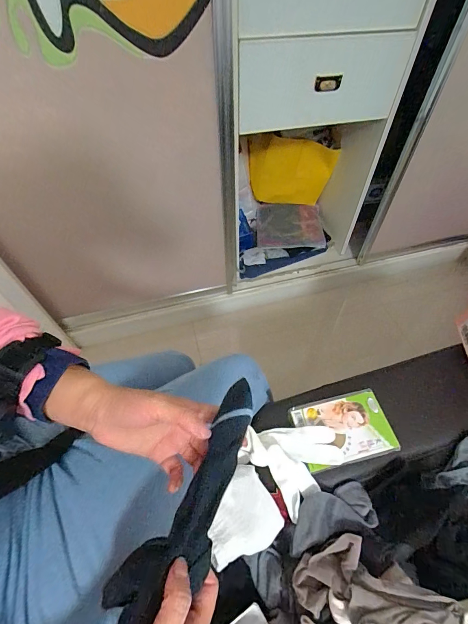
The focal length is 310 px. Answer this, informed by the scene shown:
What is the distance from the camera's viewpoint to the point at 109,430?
299 millimetres

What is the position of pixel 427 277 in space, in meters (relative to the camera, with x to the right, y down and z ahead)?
(0.843, -0.151, 1.307)

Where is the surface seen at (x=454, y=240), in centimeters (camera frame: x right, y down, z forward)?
(96.2, -31.6, 129.4)

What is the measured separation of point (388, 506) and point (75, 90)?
2.850 ft

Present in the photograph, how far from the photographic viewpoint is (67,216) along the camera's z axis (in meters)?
0.822

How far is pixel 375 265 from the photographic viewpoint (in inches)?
49.98

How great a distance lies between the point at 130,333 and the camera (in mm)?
1159

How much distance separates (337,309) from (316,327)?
0.120 metres

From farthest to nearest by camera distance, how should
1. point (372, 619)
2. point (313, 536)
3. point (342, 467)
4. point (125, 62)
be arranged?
point (125, 62) → point (342, 467) → point (313, 536) → point (372, 619)

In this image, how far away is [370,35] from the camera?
26.58 inches

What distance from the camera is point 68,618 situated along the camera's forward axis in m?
0.287

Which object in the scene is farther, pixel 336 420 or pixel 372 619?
pixel 336 420

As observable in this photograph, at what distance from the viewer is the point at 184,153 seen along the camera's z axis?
2.508 ft

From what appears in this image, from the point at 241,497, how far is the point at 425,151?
1.226 meters

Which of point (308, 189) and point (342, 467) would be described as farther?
point (308, 189)

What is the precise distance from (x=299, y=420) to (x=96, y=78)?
72.1 centimetres

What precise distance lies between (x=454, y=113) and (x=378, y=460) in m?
1.114

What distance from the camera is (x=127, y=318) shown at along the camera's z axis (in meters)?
1.130

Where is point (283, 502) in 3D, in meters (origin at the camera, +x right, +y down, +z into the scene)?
(0.063, 0.239, 0.397)

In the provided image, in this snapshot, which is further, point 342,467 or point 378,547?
point 342,467

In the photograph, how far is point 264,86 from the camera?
2.623 ft

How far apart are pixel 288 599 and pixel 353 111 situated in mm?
1087

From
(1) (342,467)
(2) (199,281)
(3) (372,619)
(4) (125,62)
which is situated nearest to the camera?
(3) (372,619)
